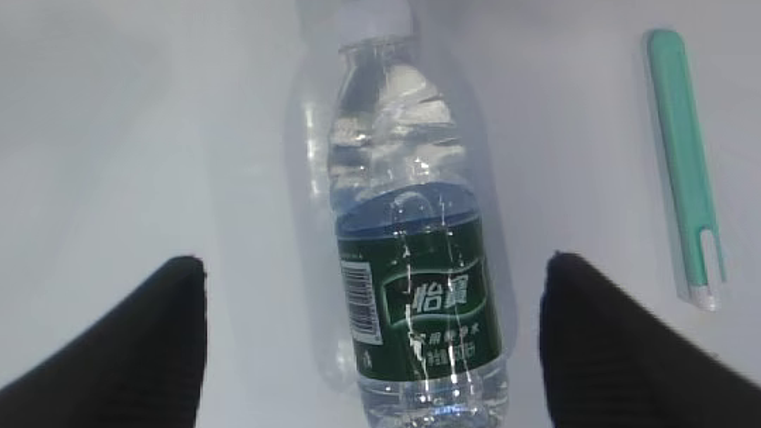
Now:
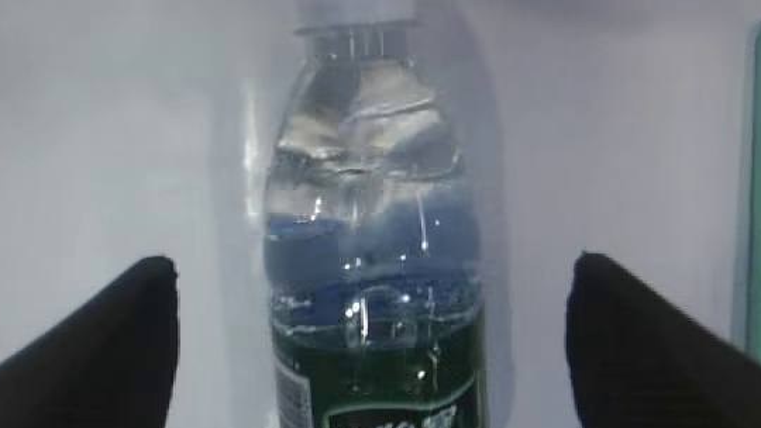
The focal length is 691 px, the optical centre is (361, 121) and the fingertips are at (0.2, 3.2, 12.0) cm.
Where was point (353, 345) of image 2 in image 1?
[395, 234]
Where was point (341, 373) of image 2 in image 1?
[390, 255]
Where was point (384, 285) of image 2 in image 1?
[411, 195]
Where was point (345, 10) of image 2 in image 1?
[368, 30]
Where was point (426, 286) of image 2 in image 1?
[439, 194]
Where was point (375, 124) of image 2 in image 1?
[396, 101]
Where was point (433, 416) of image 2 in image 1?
[453, 278]
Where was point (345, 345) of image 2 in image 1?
[390, 235]
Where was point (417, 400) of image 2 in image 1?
[441, 267]
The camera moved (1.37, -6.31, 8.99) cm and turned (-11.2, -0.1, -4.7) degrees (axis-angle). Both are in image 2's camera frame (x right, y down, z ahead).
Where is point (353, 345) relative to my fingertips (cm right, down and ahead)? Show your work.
Same point in image 1: (395, 234)
Lens distortion: small
With the camera's turn undone = (395, 234) rotated by (11.2, 0.1, 4.7) degrees = (392, 100)
Shift in y = 100 − 345 = -245 px
Pixels from centre = 100 − 121 = -21 px
Depth = (focal length × move down − pixels from centre × move ahead) ÷ shift = (691 × (-6.31) − (-21) × 8.99) ÷ (-245) = (-4360.21 − (-188.79)) ÷ (-245) = -4171.42 ÷ (-245) = 17.0 cm
Right of the camera = (x − centre x) × depth ÷ focal length = (353 − 361) × 17.0 ÷ 691 = -0.2 cm
Down from the camera = (y − centre y) × depth ÷ focal length = (345 − 121) × 17.0 ÷ 691 = 5.5 cm
Offset = (right, down, depth) − fingertips = (-0.2, 5.5, 17.0) − (0.2, 3.2, 12.0) = (-0.4, 2.3, 5.0) cm
Between the fingers? no
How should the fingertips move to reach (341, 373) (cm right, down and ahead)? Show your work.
Same point in image 1: (390, 255)
Lens distortion: small
With the camera's turn undone = (390, 255) rotated by (11.2, 0.1, 4.7) degrees = (385, 120)
Shift in y = 120 − 373 = -253 px
Pixels from centre = 120 − 121 = -1 px
Depth = (focal length × move down − pixels from centre × move ahead) ÷ shift = (691 × (-6.31) − (-1) × 8.99) ÷ (-253) = (-4360.21 − (-8.99)) ÷ (-253) = -4351.22 ÷ (-253) = 17.2 cm
Right of the camera = (x − centre x) × depth ÷ focal length = (341 − 361) × 17.2 ÷ 691 = -0.5 cm
Down from the camera = (y − centre y) × depth ÷ focal length = (373 − 121) × 17.2 ÷ 691 = 6.3 cm
Offset = (right, down, depth) − fingertips = (-0.5, 6.3, 17.2) − (0.2, 3.2, 12.0) = (-0.7, 3.1, 5.2) cm
Between the fingers? no
